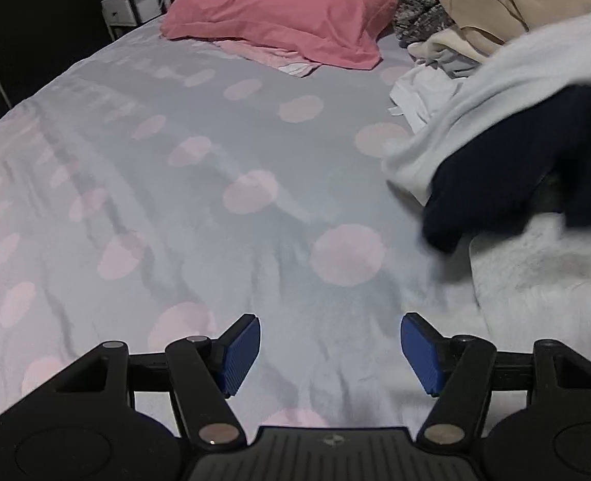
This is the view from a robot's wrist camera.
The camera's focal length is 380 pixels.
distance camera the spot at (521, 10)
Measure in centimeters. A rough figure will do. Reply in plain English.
The z-distance from the camera to the spot at (521, 10) is 35 centimeters.

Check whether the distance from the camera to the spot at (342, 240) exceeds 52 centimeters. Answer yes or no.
No

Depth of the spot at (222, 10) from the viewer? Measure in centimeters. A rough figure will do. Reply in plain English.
The distance between the lens and the spot at (222, 10) is 81 centimeters.

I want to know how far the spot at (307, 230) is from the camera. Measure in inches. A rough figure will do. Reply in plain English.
The spot at (307, 230) appears at a camera distance of 16 inches.

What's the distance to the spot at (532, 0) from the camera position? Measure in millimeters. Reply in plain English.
Looking through the camera, the spot at (532, 0) is about 331 millimeters away.

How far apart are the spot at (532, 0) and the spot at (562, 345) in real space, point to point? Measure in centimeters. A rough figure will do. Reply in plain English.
Going straight from the spot at (532, 0) to the spot at (562, 345) covers 45 centimeters.

